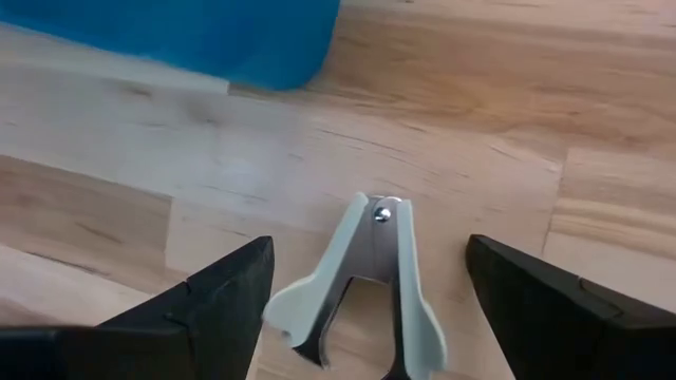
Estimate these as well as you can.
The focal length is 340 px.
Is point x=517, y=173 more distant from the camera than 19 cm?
no
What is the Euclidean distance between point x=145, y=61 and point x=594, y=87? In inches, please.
Best guess: 6.5 in.
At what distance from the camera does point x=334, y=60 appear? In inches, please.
That's 4.7 in.
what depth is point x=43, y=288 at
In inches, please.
Its depth is about 6.6 in.
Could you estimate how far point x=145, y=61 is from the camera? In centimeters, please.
It's roughly 14.2 cm from the lens.
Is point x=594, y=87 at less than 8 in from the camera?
yes
